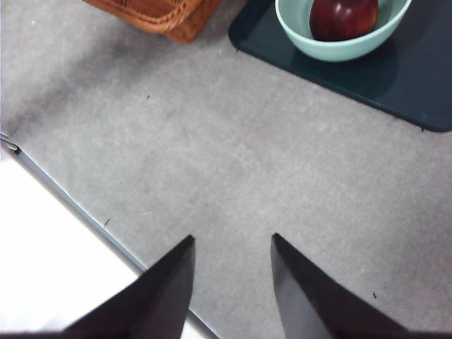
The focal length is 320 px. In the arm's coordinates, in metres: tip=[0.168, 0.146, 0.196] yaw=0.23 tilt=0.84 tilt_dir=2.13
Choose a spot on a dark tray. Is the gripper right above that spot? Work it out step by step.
Dark tray: pixel (402, 79)
Where the gripper would land: (300, 280)
Offset right in the image ≈ 0.110 m
Offset up in the image ≈ 0.176 m
Image right, in the arm's axes = (cos(yaw), sin(yaw)) = (cos(0.23), sin(0.23)) = (0.974, 0.228)
Image up, in the arm's axes = (-sin(yaw), cos(yaw)) = (-0.228, 0.974)
Move = offset right × image right + offset up × image up = 0.110 × (0.974, 0.228) + 0.176 × (-0.228, 0.974) = (0.067, 0.197) m
Target = tip + move = (0.168, 0.146) + (0.067, 0.197) = (0.235, 0.343) m
Length of the move = √(0.067² + 0.197²) = 0.208 m
Lined up (within 0.02 m)? 0.208 ≥ 0.02, so no
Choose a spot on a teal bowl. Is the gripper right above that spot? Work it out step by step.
Teal bowl: pixel (292, 12)
Where the gripper would land: (300, 280)
Offset right in the image ≈ 0.020 m, ignoring height (the point only appears left of the landing spot because of the viewpoint)
Offset up in the image ≈ 0.251 m
Image right, in the arm's axes = (cos(yaw), sin(yaw)) = (cos(0.23), sin(0.23)) = (0.974, 0.228)
Image up, in the arm's axes = (-sin(yaw), cos(yaw)) = (-0.228, 0.974)
Move = offset right × image right + offset up × image up = 0.020 × (0.974, 0.228) + 0.251 × (-0.228, 0.974) = (-0.038, 0.249) m
Target = tip + move = (0.168, 0.146) + (-0.038, 0.249) = (0.130, 0.395) m
Length of the move = √((-0.038)² + 0.249²) = 0.252 m
Lined up (within 0.02 m)? 0.252 ≥ 0.02, so no
